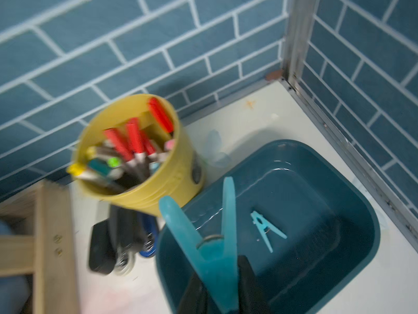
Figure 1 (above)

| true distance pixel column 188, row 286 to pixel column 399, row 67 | 328 mm |
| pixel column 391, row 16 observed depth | 206 mm |
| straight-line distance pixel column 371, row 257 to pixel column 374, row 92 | 222 mm |
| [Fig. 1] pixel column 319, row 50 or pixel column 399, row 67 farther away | pixel column 319, row 50 |
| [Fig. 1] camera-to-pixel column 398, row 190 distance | 270 mm |
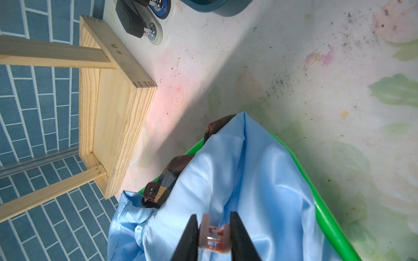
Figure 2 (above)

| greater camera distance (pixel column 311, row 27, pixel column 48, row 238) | pixel column 48, row 238 |
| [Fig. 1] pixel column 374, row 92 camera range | 255 mm |
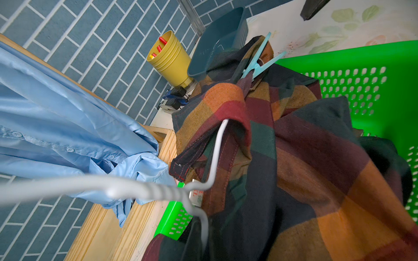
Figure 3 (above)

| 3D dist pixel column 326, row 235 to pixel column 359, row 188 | 39 mm |
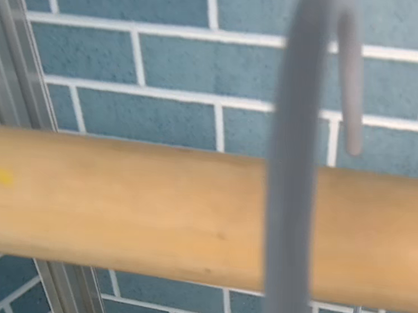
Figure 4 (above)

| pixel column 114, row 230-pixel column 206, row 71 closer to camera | pixel column 114, row 230 |
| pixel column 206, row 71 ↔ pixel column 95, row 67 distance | 95 mm |
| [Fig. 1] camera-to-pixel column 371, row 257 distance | 174 mm |
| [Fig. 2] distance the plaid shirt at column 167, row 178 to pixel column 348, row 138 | 227 mm |
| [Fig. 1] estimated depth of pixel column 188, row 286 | 65 mm |
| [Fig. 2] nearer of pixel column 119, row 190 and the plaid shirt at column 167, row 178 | the plaid shirt at column 167, row 178 |
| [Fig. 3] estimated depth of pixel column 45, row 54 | 404 mm |
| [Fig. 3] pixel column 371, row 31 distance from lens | 271 mm |
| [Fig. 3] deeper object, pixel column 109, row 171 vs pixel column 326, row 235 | pixel column 109, row 171 |
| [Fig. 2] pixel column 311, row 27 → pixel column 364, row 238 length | 265 mm |
